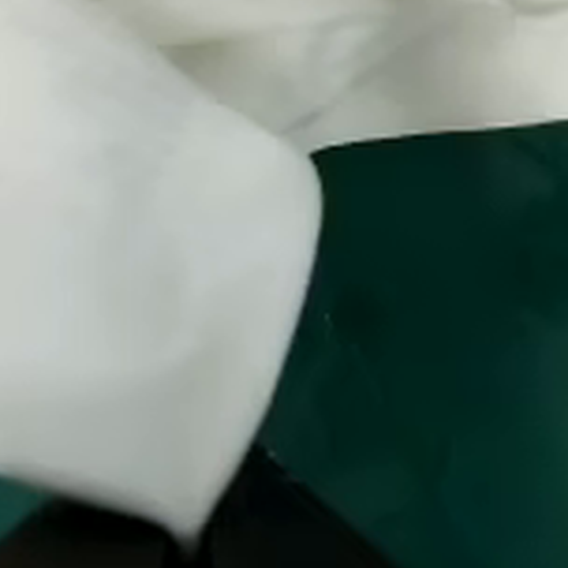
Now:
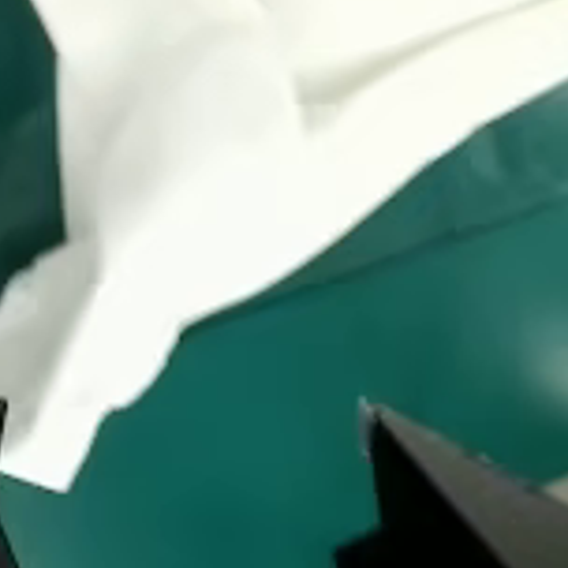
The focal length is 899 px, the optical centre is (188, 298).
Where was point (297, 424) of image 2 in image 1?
out of view
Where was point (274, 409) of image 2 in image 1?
out of view
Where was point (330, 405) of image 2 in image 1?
out of view
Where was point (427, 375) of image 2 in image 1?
out of view
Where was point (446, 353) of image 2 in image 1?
out of view
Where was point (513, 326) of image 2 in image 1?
out of view
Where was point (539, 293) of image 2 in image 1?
out of view
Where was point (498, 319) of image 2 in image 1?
out of view
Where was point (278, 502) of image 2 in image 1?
out of view
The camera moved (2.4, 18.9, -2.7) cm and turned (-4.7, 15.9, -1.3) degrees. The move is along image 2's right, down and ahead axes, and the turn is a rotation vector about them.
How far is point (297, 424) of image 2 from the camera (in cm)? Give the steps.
Match in image 1: out of view, so can't triangulate
Depth by eye ≈ 46.1 cm
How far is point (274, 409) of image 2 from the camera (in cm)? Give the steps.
Match in image 1: out of view, so can't triangulate
Depth by eye ≈ 45.3 cm
